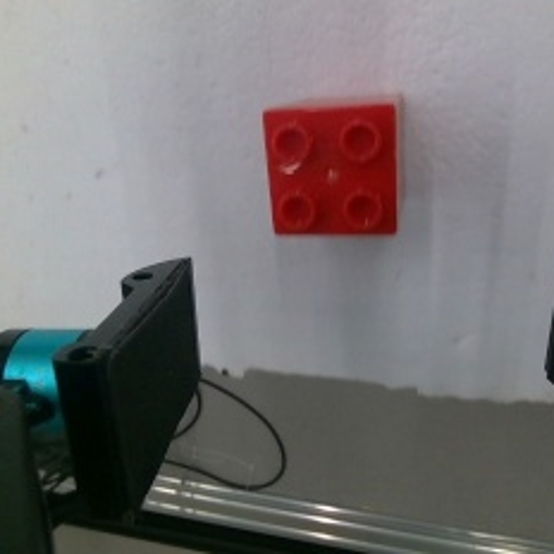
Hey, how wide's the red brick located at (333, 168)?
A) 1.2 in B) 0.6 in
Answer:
A
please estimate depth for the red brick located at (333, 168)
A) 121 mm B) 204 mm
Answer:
A
